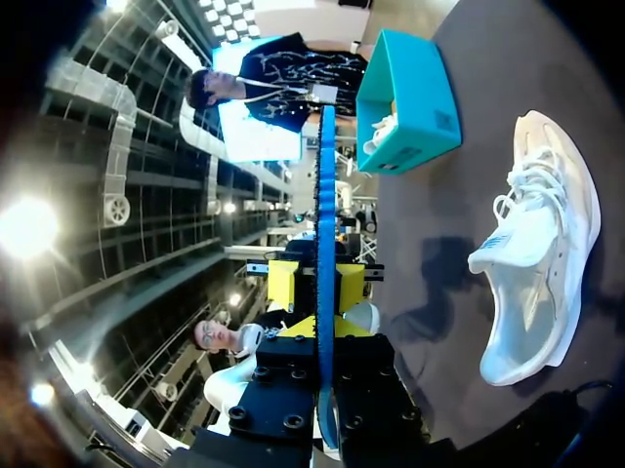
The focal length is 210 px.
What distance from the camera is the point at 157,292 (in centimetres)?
343.3

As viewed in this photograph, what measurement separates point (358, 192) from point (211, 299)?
5149mm

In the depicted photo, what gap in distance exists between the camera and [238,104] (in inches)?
46.68

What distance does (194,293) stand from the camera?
4.66 meters

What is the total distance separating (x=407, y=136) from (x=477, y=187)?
15.6 cm

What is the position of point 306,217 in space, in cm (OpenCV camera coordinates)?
(-35.5, -38.5, 361.4)

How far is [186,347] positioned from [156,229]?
3135 mm

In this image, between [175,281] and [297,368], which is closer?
[297,368]

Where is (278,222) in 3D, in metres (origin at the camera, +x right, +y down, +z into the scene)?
(-1.669, -0.595, 7.099)

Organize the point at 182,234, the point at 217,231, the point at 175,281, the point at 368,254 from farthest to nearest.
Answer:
the point at 217,231 → the point at 182,234 → the point at 175,281 → the point at 368,254

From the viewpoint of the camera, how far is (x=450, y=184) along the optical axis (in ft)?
1.18

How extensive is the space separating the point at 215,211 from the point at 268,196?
2.12m

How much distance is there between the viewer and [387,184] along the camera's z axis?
0.77m

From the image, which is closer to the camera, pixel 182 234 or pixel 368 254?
pixel 368 254

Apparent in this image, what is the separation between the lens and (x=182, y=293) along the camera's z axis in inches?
165.07

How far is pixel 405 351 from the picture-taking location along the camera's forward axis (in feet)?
1.72

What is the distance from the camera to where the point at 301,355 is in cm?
7.0

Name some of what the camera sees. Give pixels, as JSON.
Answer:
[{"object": "shoe", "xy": [537, 263]}]
